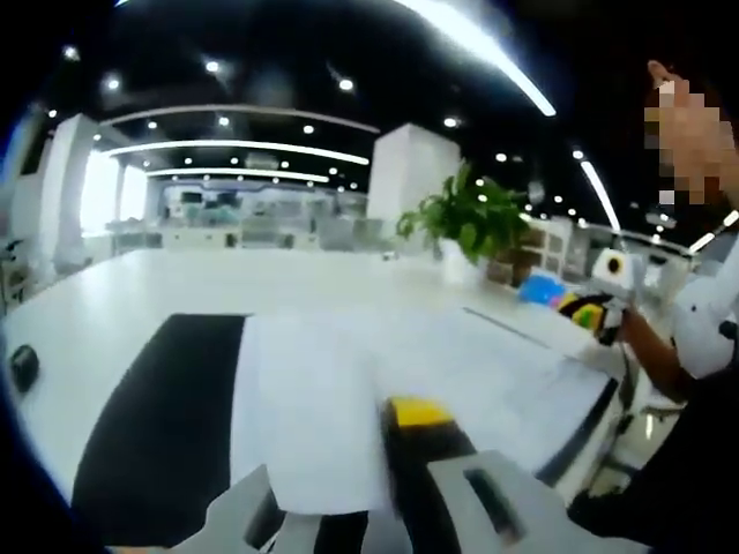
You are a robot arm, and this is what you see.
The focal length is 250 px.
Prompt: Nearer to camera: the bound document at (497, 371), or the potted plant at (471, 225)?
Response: The bound document is nearer the lens.

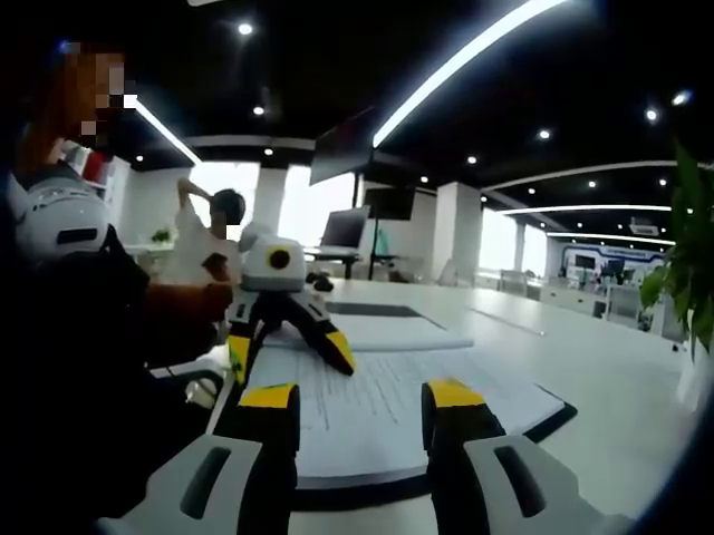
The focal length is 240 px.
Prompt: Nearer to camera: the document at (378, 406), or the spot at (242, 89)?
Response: The document at (378, 406) is nearer the lens.

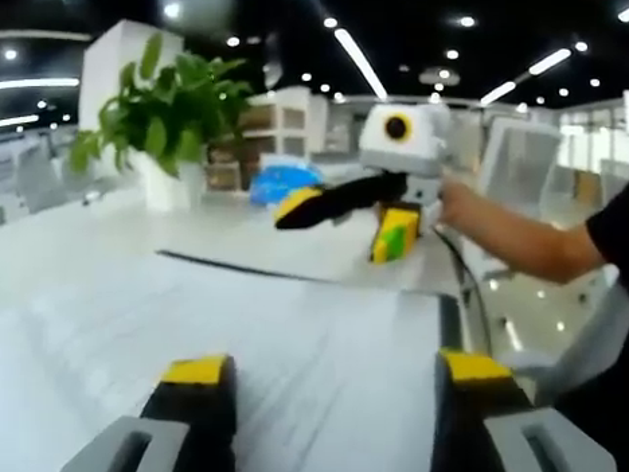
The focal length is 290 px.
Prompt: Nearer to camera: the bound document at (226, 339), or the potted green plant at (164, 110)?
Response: The bound document is nearer the lens.

